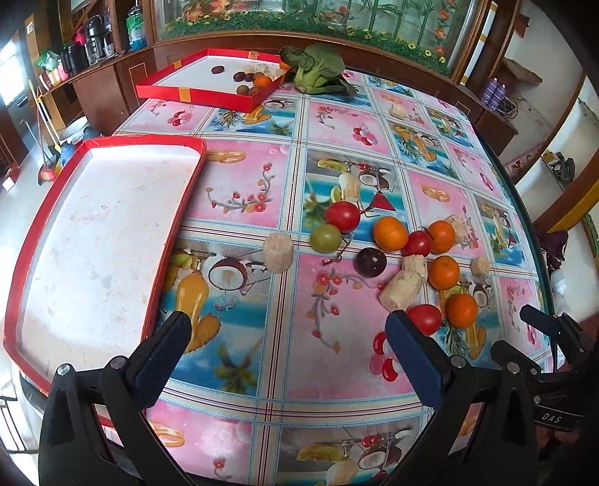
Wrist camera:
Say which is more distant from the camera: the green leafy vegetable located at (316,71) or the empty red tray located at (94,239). green leafy vegetable
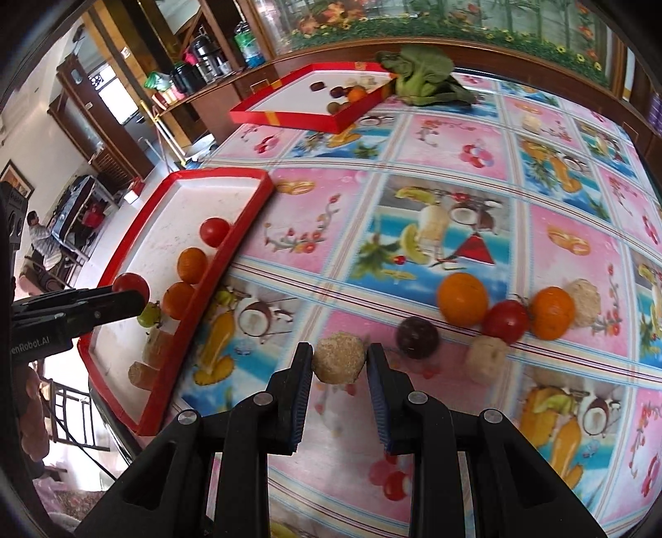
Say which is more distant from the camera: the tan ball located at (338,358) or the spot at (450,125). spot at (450,125)
